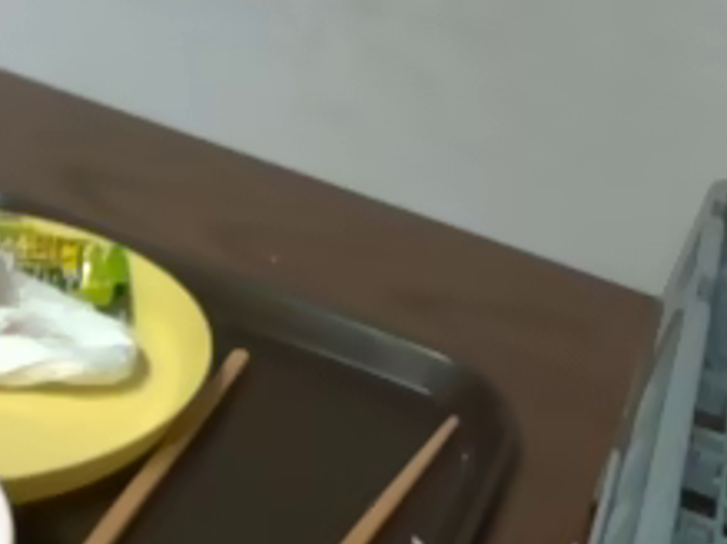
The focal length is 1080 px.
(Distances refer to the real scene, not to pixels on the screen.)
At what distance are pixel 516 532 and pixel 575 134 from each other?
27.3 centimetres

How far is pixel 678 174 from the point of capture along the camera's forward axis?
0.583m

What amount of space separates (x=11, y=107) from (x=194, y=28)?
4.54 inches

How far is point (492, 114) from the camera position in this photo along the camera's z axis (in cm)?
60.9

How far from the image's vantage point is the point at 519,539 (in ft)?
1.283

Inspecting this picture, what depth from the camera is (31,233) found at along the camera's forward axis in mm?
467

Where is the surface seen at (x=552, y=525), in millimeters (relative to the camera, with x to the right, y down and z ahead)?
(73, 98, 404)

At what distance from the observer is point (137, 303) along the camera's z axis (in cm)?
45.7

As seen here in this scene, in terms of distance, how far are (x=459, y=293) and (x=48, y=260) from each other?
210 millimetres

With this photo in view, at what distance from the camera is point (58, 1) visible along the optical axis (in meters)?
0.679

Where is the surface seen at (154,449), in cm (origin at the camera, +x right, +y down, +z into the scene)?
(-7.3, 6.4, 39.0)

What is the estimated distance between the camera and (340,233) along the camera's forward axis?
0.599 meters

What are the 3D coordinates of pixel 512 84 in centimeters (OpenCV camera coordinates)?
(8.4, -10.2, 59.9)

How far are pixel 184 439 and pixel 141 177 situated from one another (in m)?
0.245

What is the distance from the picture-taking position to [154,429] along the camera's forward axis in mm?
380

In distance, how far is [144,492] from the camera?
366 millimetres
